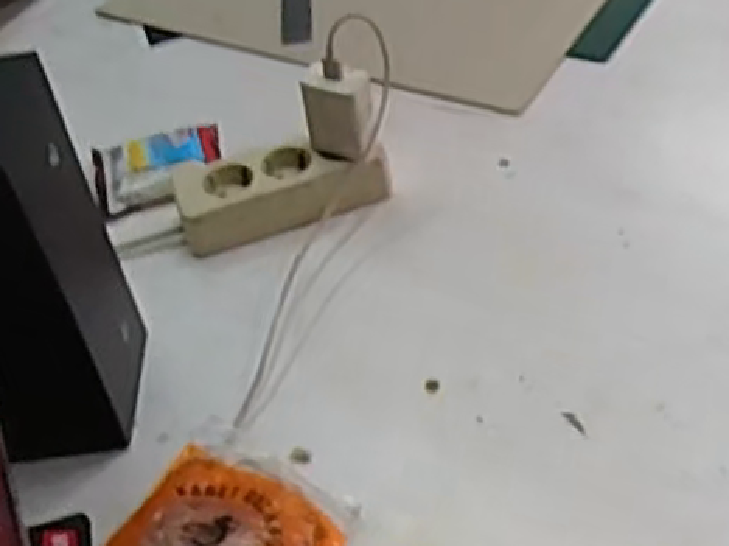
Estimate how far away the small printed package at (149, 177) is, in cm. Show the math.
Opposite edges: (93, 185), (221, 154)
Actual size ≈ 10.3 cm
Apparent size = √((221 − 93)² + (185 − 154)²) = 132 px
Focal length ≈ 1070 px
Depth = focal length × actual size ÷ apparent size = 1070 × 10.3 ÷ 132 = 83.5 cm
